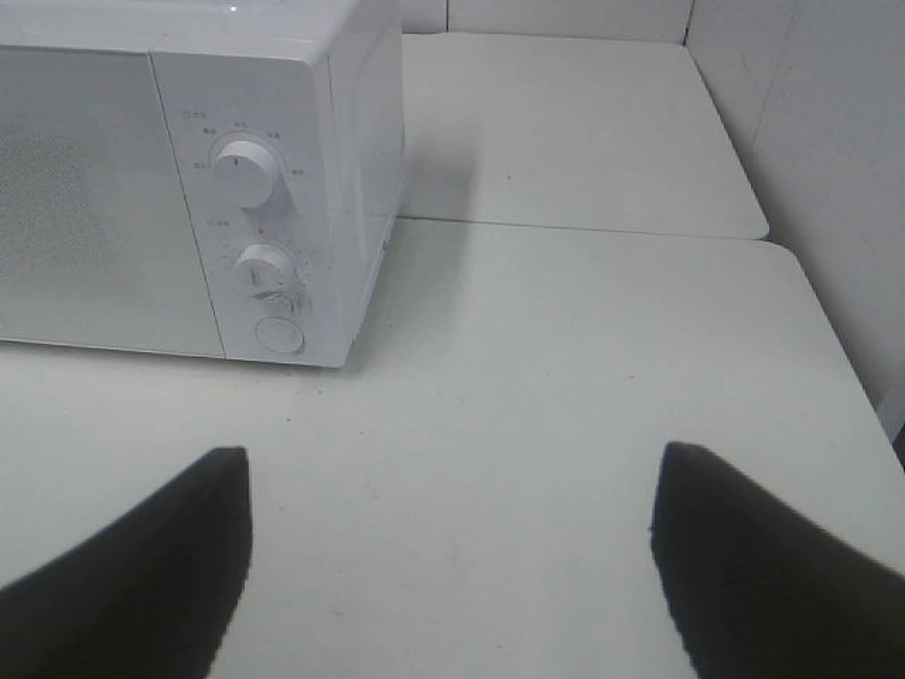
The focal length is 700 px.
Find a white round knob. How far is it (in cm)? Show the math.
Location: (246, 170)
Endpoints: (230, 202), (259, 145)
Size in the image = √((259 - 230)² + (202 - 145)²) = 64 px
Actual size ≈ 3.9 cm
Distance = focal length · actual size / size in the image = 700 · 3.9 / 64 = 42.7 cm
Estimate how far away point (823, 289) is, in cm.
66.6
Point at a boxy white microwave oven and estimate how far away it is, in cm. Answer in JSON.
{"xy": [202, 152], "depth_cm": 43.0}
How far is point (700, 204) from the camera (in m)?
0.77
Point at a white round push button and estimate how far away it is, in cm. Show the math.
Location: (280, 335)
Endpoints: (256, 335), (303, 335)
Size in the image = 303 - 256 = 47 px
Actual size ≈ 3.5 cm
Distance = focal length · actual size / size in the image = 700 · 3.5 / 47 = 52.1 cm
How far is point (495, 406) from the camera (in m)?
0.53
